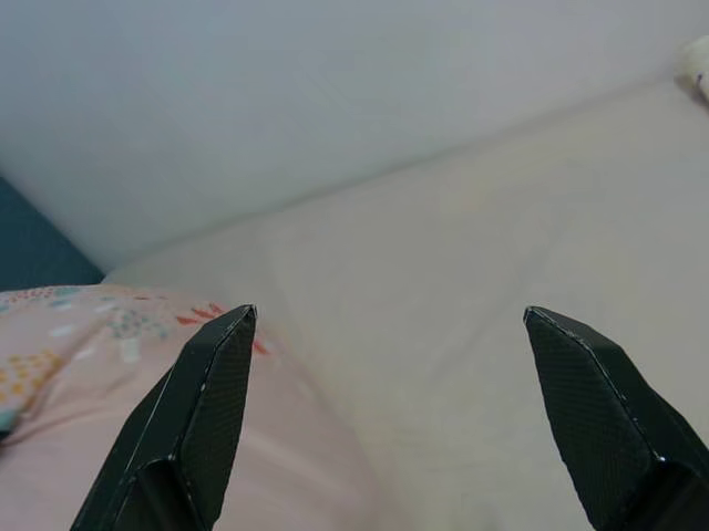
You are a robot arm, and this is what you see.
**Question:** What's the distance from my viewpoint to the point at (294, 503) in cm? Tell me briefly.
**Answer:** The depth at the point at (294, 503) is 31.7 cm.

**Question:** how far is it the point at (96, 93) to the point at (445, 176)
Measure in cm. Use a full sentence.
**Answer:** From the point at (96, 93) to the point at (445, 176) it is 65.9 cm.

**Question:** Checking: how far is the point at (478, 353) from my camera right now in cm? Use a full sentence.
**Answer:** Relative to the camera, the point at (478, 353) sits at a depth of 47.7 cm.

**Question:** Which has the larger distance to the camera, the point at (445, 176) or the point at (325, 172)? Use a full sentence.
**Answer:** In this photo, of the point at (445, 176) and the point at (325, 172), the more distant one is the point at (325, 172).

